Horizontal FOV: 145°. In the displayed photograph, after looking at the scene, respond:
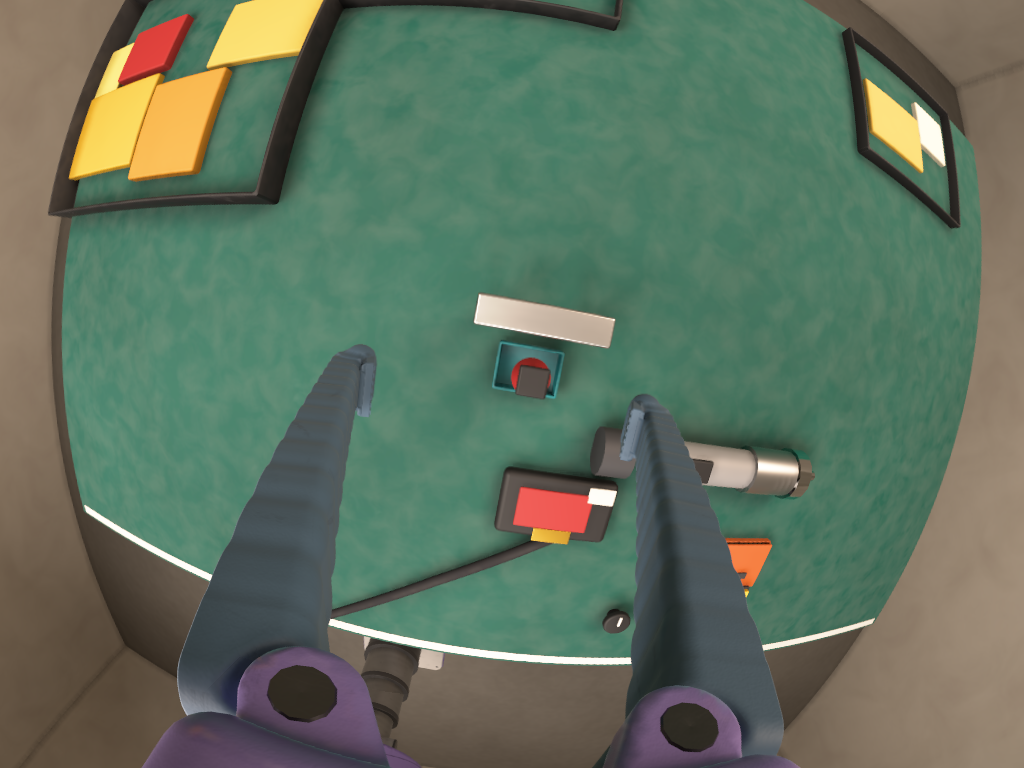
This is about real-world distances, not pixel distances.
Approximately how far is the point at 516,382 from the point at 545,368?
3.2 cm

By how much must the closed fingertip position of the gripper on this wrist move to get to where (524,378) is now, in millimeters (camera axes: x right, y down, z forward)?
(20, -17, 77)

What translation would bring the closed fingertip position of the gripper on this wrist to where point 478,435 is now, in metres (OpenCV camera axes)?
(-0.033, 0.052, 0.192)

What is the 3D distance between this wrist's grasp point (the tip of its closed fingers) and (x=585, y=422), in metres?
0.219

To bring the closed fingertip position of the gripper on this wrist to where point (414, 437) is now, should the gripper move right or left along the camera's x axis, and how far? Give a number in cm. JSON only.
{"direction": "left", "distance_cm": 11.4}

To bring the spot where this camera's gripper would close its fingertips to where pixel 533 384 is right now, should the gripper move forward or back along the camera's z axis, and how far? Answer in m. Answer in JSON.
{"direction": "forward", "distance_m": 0.079}

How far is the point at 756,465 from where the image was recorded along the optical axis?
45.7 centimetres

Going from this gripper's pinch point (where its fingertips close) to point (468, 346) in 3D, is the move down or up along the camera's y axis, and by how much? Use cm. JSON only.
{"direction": "up", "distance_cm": 5.6}

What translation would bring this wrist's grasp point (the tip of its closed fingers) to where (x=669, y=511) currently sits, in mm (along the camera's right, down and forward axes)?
(60, 30, -182)

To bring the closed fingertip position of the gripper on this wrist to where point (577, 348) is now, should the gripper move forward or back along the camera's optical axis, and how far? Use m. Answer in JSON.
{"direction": "forward", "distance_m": 0.174}

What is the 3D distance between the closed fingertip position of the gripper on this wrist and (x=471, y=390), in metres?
0.186

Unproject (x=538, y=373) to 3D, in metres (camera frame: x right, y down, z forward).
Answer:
(0.025, -0.010, 0.379)

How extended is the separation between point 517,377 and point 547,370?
0.033 meters

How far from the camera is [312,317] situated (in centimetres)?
46.3

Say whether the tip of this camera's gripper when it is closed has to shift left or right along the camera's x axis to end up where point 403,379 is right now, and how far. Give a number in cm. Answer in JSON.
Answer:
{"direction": "left", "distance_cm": 12.4}

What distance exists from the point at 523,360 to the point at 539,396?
4.3 centimetres

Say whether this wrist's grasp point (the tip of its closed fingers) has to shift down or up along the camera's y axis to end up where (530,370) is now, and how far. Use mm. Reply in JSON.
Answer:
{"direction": "up", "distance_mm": 24}

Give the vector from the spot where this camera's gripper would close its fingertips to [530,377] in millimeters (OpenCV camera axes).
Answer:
(26, -18, 77)

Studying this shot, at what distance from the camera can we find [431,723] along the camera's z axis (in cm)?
159.2

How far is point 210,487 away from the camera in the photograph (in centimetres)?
50.6
